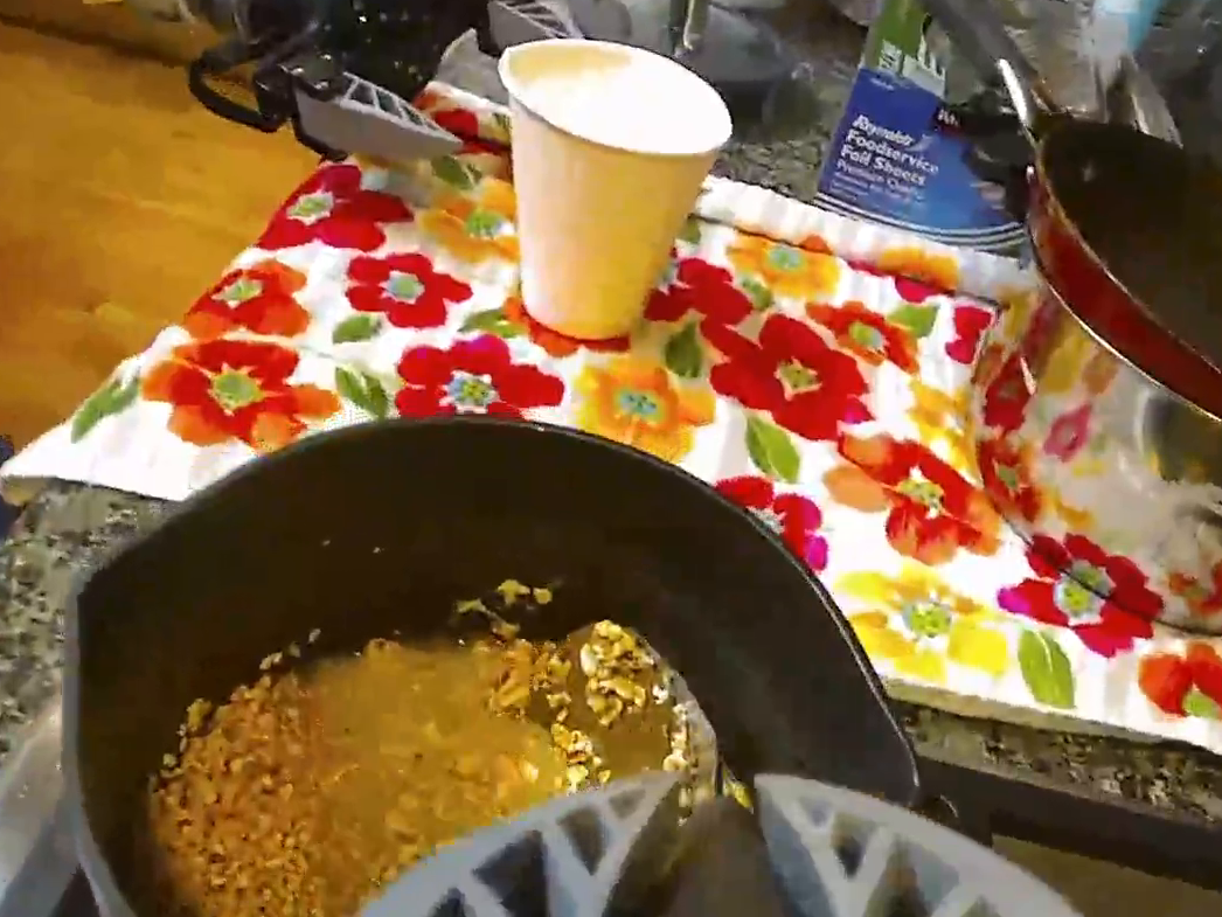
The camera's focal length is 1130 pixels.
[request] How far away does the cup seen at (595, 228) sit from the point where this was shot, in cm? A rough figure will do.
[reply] approximately 46 centimetres
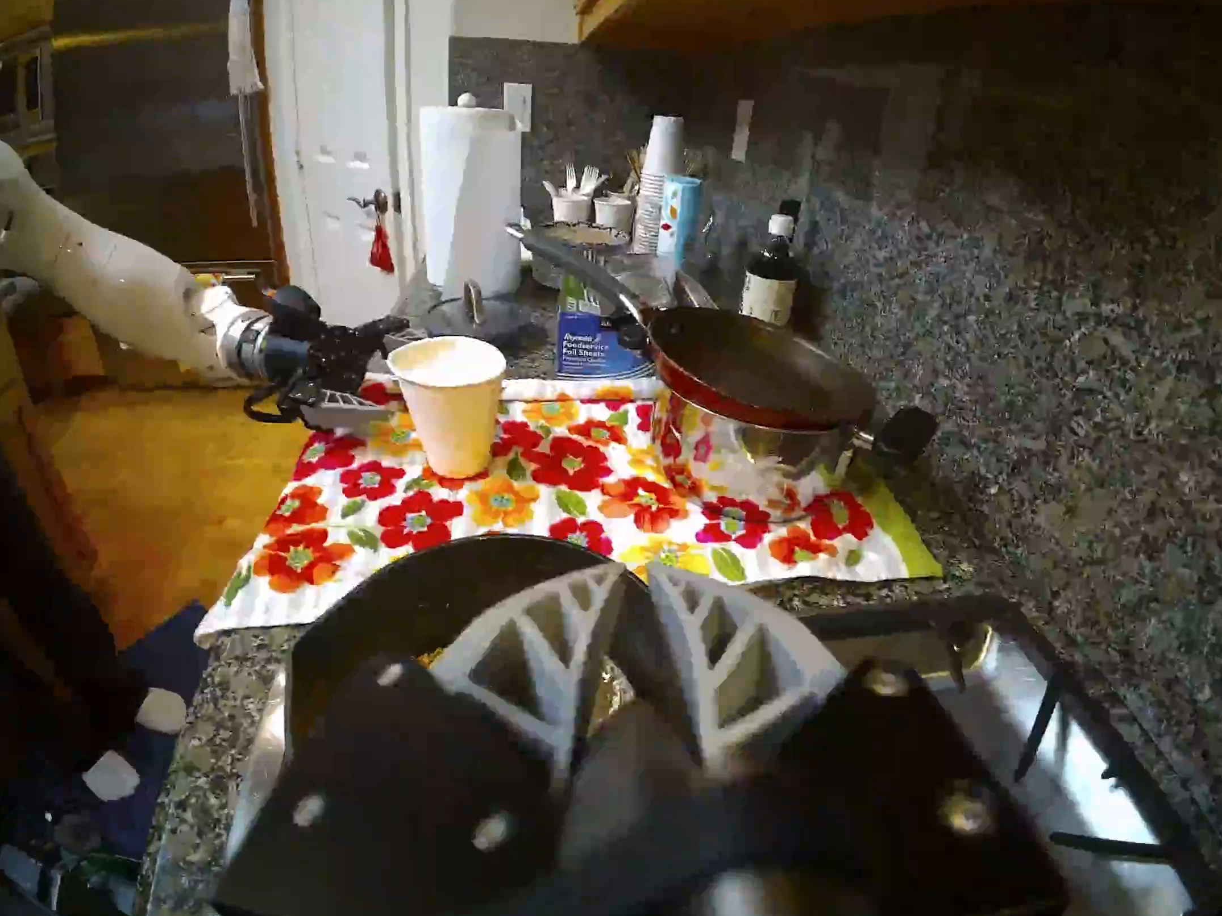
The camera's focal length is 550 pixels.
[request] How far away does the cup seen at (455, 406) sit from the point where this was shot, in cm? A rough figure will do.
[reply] approximately 44 centimetres
